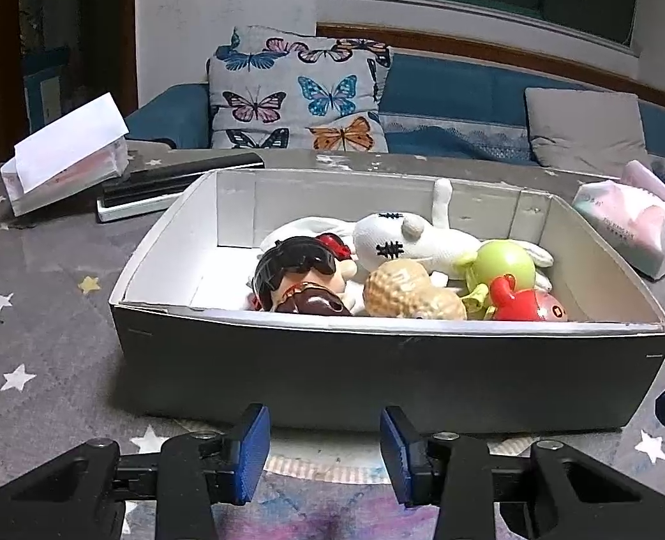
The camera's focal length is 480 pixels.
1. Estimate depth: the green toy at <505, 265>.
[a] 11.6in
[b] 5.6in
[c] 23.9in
a
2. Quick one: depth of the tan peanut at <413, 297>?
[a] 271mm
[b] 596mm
a
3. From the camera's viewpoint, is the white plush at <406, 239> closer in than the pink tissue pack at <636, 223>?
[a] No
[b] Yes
b
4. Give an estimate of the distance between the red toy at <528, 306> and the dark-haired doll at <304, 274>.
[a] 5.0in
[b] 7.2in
a
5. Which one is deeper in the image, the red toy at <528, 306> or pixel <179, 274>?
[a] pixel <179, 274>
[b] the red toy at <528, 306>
a
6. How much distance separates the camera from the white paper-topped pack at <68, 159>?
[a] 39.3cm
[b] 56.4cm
a
